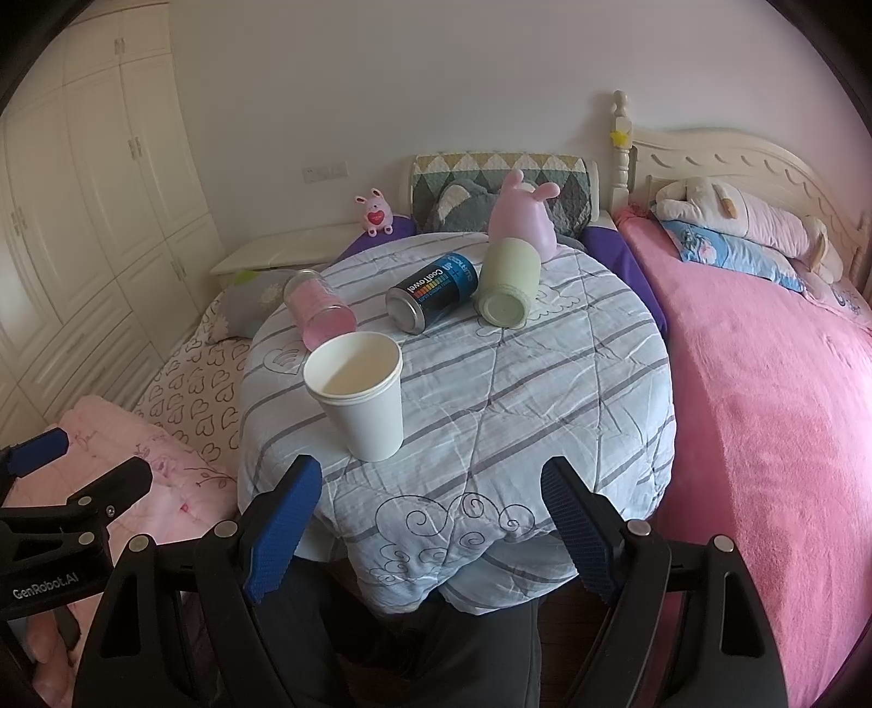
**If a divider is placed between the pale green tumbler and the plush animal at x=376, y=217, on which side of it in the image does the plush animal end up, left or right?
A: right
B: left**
B

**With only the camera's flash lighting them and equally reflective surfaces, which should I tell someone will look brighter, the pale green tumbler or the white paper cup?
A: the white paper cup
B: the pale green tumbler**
A

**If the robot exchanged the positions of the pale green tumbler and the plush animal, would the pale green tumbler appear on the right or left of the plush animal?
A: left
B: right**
A

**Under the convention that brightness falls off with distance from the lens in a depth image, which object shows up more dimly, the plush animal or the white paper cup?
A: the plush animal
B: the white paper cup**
A

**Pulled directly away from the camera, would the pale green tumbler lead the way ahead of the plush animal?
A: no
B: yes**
A

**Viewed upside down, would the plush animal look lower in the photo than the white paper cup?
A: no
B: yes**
B

